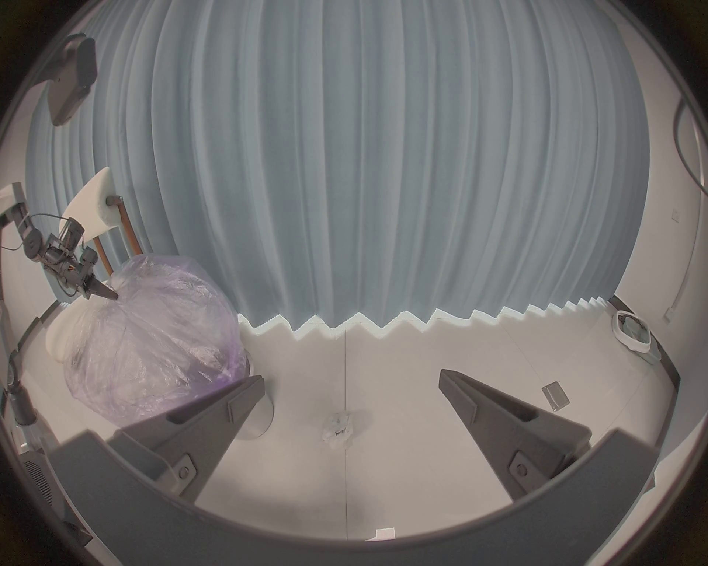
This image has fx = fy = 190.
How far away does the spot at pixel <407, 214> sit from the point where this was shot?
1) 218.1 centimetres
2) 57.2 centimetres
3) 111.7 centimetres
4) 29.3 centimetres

2

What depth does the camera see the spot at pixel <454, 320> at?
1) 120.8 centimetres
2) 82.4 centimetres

2

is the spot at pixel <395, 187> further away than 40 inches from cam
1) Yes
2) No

2

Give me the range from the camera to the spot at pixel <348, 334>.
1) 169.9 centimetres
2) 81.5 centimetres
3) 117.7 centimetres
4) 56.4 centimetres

2

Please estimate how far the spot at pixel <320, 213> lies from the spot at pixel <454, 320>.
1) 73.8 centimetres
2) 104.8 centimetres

1

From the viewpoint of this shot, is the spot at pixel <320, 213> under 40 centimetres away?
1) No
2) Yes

1

